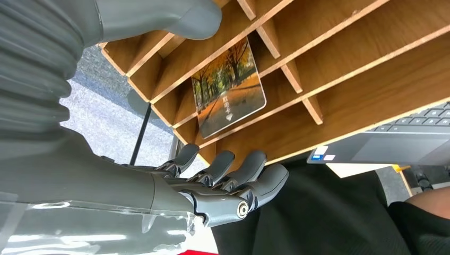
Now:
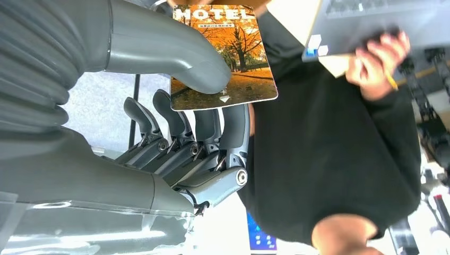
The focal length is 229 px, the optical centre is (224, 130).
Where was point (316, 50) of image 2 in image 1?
[321, 155]
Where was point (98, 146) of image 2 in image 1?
hidden
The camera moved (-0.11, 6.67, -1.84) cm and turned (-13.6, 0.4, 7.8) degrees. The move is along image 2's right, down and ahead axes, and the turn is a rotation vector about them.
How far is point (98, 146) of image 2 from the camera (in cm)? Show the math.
Match in image 1: hidden, so can't triangulate
Estimated depth: about 245.5 cm
